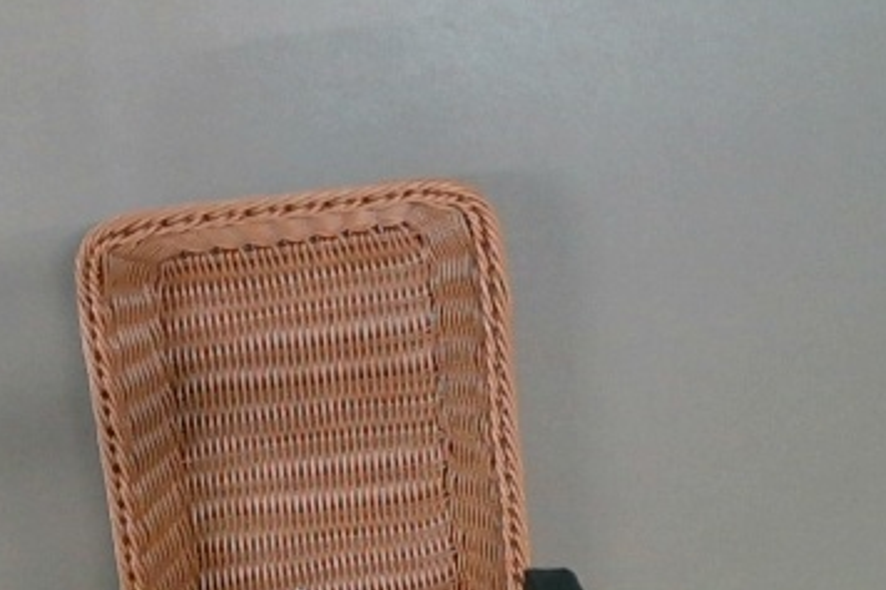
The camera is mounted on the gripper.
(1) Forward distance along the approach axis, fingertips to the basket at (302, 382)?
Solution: Approximately 44.0 centimeters.
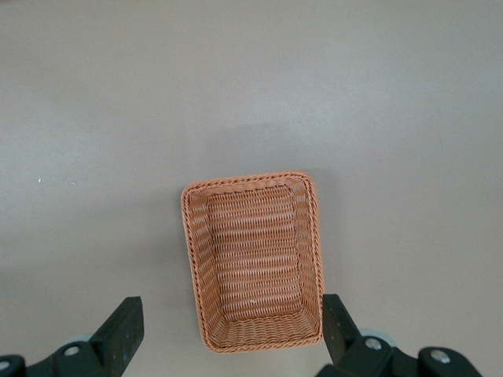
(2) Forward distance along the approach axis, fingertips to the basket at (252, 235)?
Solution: Approximately 44.0 centimeters.
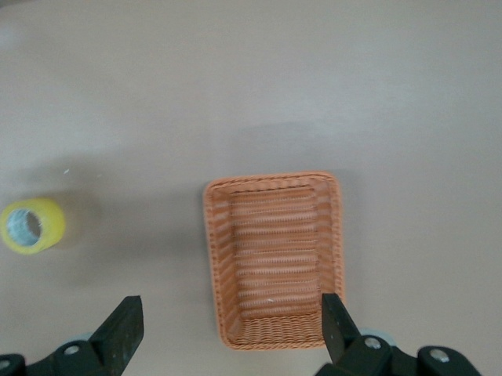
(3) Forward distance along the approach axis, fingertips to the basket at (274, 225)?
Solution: Approximately 43.6 centimeters.
